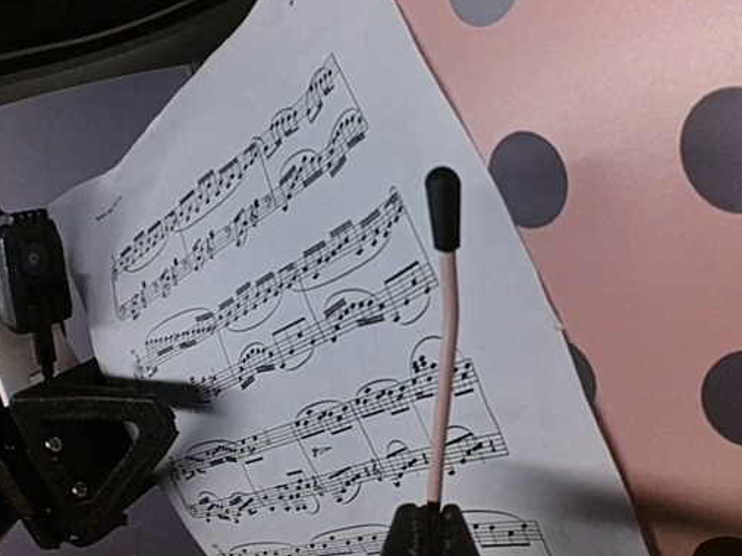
end effector aim correction toward the page @ (283, 291) ... 44 millimeters left, 18 millimeters up.
